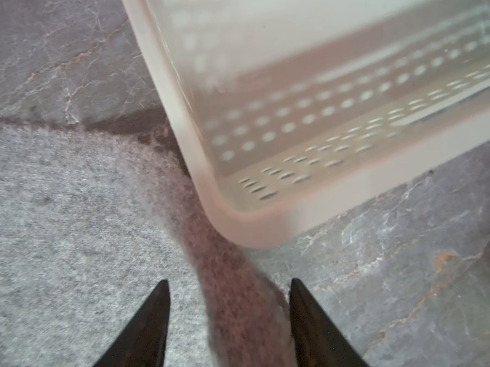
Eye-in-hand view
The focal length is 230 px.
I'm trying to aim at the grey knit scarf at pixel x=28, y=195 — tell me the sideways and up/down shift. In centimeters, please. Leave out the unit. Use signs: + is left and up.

12.7, 0.8

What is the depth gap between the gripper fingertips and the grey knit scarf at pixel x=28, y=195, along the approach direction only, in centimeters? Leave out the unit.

5.8

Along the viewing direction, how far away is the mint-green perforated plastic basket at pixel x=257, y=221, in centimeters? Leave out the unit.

7.5

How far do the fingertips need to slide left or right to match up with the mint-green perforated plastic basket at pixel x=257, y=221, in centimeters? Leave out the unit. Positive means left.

-1.0

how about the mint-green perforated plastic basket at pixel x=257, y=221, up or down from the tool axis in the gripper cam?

up

